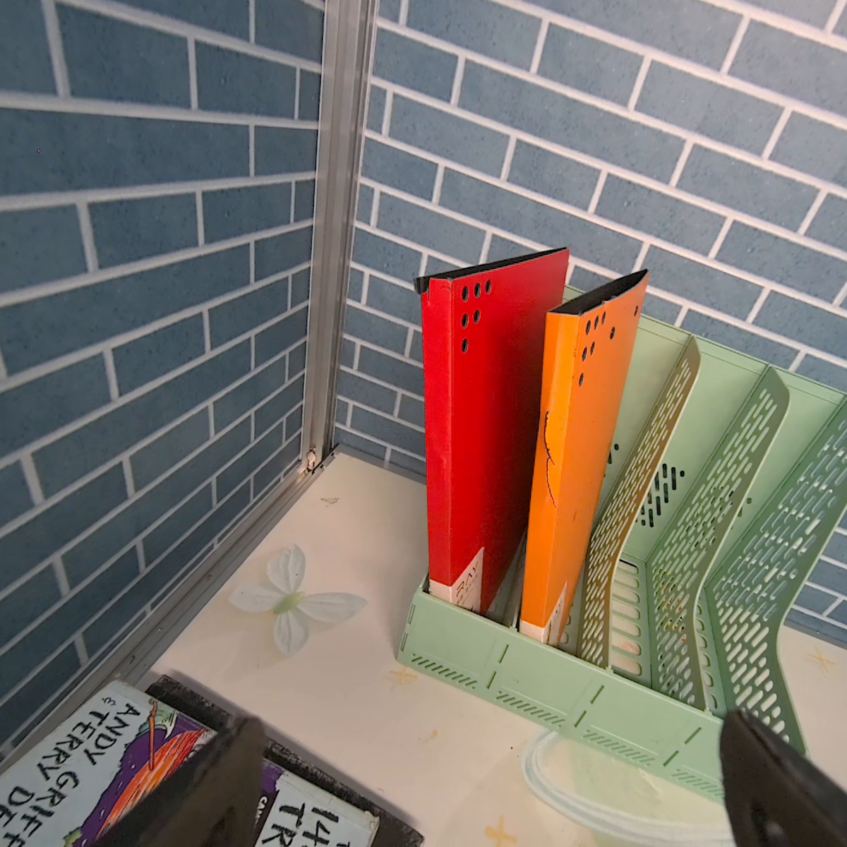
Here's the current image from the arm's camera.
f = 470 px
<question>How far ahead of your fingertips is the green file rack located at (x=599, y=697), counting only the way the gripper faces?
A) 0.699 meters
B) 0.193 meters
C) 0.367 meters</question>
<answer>B</answer>
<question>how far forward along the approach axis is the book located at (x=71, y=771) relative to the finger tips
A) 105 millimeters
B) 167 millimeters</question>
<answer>A</answer>
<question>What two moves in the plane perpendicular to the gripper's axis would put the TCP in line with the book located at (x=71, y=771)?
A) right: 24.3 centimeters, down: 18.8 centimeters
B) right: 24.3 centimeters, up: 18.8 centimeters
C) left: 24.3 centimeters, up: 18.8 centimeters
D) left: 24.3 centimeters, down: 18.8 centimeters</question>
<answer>D</answer>
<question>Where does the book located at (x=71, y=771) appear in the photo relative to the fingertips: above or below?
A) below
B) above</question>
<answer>A</answer>
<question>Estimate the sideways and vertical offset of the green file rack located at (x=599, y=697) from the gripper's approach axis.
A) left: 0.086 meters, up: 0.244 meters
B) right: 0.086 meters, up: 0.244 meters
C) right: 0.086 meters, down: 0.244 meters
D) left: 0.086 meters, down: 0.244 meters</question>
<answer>C</answer>
